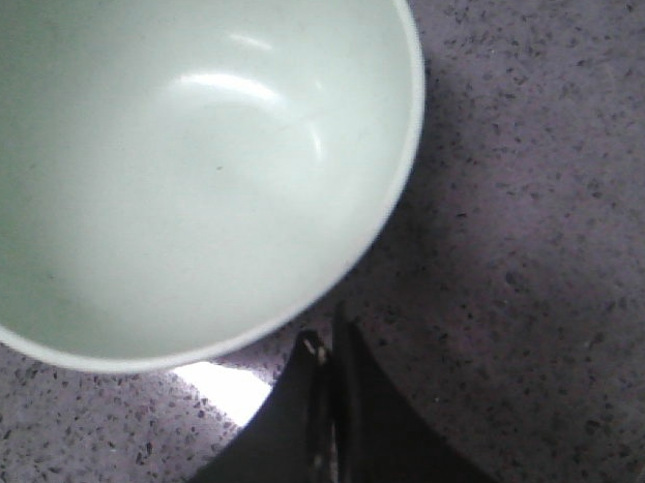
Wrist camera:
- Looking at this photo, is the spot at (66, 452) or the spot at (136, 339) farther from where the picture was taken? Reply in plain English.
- It would be the spot at (66, 452).
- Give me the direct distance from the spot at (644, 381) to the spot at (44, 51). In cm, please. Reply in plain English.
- roughly 19.9 centimetres
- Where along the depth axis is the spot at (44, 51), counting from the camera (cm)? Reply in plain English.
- Looks like 15.1 centimetres.
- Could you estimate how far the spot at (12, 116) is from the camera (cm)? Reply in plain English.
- It's 15.0 centimetres away.
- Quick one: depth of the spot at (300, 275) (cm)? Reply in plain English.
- 15.2 centimetres from the camera.
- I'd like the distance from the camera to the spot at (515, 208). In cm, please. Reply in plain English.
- Estimated at 16.5 centimetres.
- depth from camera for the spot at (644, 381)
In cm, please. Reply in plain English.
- Roughly 14.8 centimetres.
